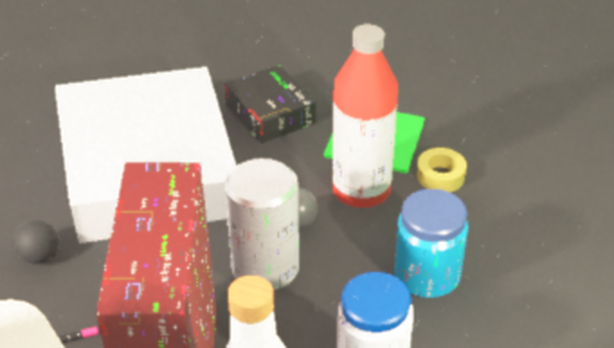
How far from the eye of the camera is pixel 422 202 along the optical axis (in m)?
0.975

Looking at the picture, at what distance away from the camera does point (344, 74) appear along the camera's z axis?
1.016 m

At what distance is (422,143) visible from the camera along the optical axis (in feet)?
3.885

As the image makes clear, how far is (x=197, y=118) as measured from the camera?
1131 millimetres

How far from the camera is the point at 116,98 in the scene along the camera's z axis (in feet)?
3.789

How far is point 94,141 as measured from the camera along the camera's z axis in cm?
110.2

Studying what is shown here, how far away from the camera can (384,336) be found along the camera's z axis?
2.787ft

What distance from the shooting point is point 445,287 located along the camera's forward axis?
998 mm

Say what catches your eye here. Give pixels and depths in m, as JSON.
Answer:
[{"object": "box", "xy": [139, 134], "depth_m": 1.111}]
